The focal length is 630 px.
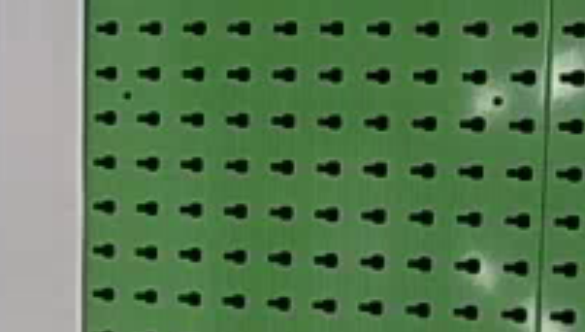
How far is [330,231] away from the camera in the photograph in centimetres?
68.2

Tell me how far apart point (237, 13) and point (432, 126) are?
241mm

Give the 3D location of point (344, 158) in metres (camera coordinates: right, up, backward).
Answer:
(0.054, 0.008, -0.678)

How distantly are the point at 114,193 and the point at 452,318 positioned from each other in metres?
0.391

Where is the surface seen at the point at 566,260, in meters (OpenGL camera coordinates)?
(0.282, -0.098, -0.667)

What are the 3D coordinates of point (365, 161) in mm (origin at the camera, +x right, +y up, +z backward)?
(76, 5, -677)

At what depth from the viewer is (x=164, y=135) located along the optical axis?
688mm

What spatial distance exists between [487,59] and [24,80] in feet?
1.505

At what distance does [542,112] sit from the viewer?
66.4 centimetres

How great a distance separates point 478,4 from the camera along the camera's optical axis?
0.663 meters

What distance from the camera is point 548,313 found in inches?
26.41

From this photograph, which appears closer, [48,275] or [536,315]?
[48,275]

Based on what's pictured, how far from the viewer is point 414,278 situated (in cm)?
67.9

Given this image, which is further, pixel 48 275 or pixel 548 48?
pixel 548 48

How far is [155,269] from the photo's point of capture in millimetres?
695

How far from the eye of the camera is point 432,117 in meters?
0.673

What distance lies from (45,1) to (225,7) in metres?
0.188

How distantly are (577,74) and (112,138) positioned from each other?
0.499 m

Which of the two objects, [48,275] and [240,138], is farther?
[240,138]

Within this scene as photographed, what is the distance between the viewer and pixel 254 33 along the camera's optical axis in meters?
0.678

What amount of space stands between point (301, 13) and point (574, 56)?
285 mm
